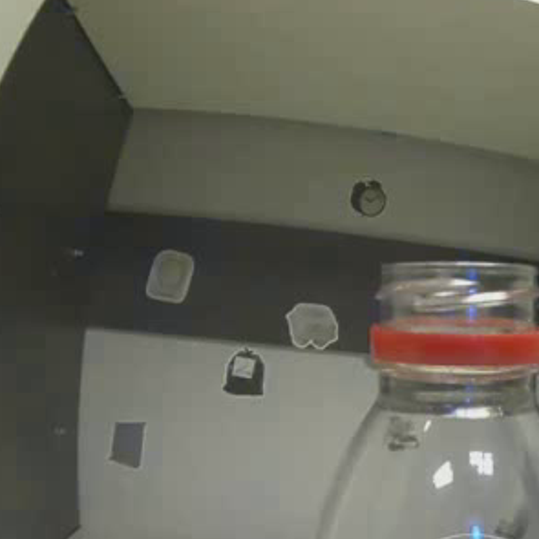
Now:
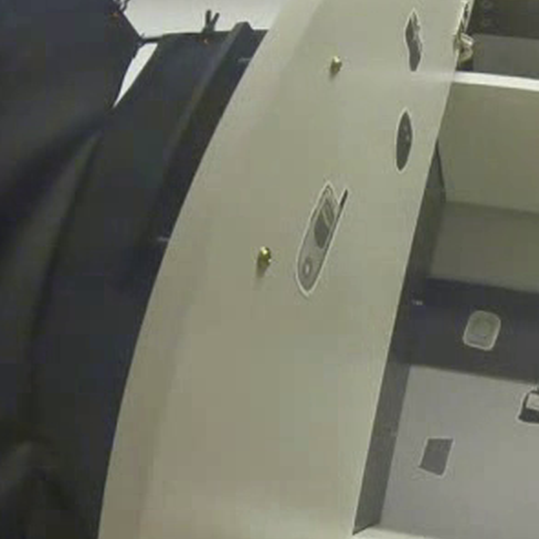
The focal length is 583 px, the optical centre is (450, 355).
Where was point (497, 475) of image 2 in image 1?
[204, 465]
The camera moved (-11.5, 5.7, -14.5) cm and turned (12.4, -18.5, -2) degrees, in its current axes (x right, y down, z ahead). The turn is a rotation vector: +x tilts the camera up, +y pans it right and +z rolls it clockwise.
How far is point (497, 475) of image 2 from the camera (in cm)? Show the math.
Same point in image 1: (204, 465)
Lens distortion: too large to triangulate
Depth ≈ 63.3 cm
